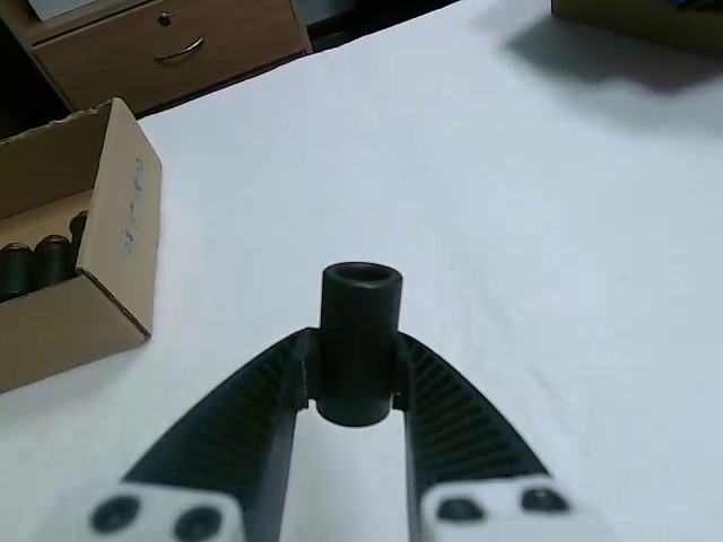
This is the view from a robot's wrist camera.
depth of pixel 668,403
17.3 cm

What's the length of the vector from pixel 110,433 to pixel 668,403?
21.7 cm

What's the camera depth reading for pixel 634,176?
24.5 cm

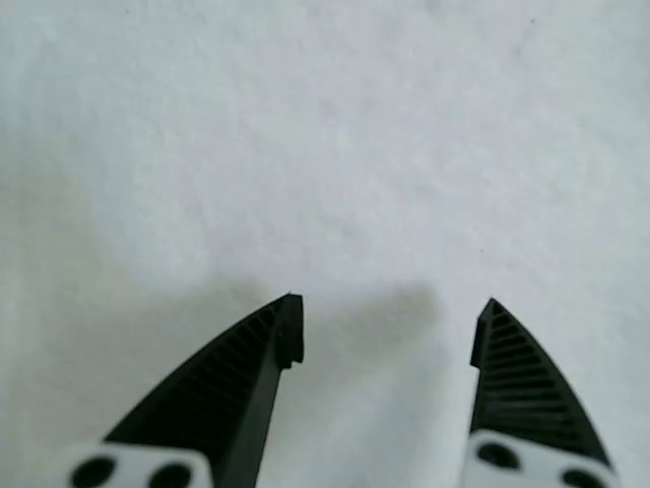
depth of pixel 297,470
13.5 cm

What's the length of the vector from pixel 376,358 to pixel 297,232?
4.5 cm

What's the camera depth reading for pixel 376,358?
13.7 cm

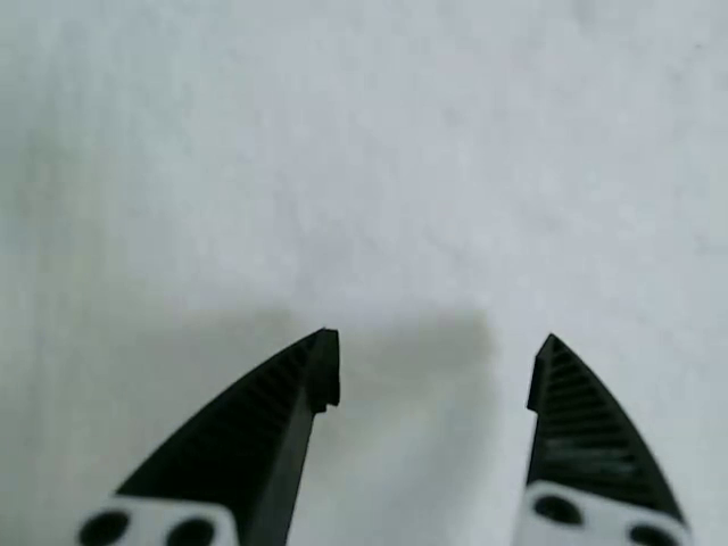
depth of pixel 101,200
14.9 cm

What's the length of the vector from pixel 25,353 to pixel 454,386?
12.0 cm

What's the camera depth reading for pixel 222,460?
8.8 cm

